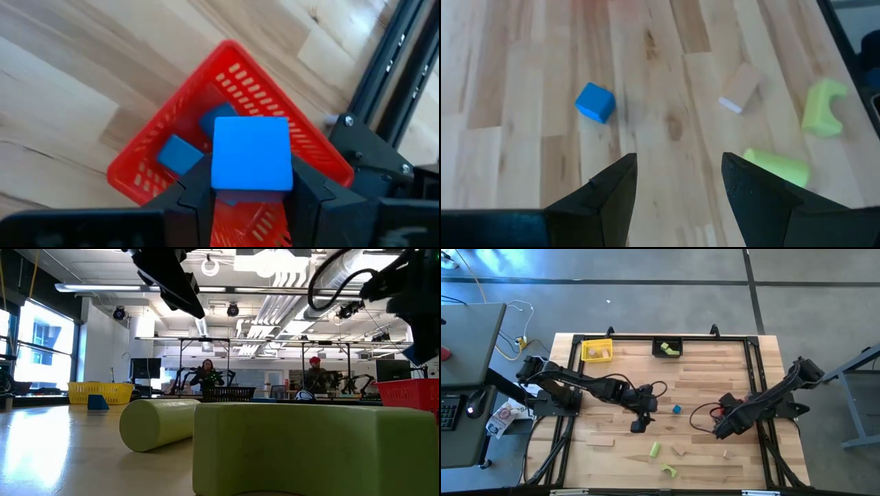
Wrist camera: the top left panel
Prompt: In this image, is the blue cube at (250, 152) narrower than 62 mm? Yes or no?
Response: Yes

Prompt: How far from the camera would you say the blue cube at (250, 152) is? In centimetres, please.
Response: 8.1 cm

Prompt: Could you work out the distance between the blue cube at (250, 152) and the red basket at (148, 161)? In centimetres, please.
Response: 12.2 cm

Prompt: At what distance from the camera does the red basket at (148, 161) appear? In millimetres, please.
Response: 179 mm

